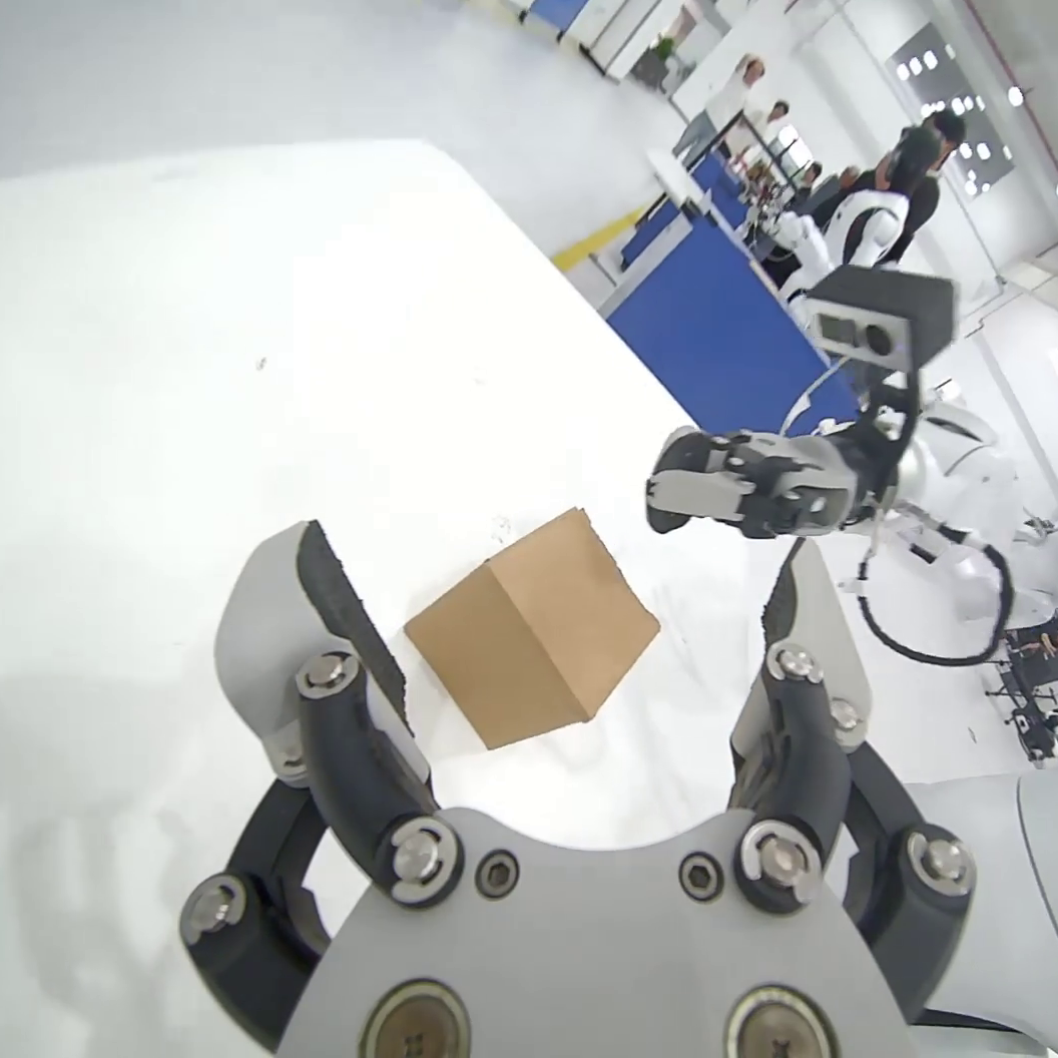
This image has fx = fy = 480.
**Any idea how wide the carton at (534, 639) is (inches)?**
roughly 4.2 inches

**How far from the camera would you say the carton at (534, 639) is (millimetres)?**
roughly 205 millimetres

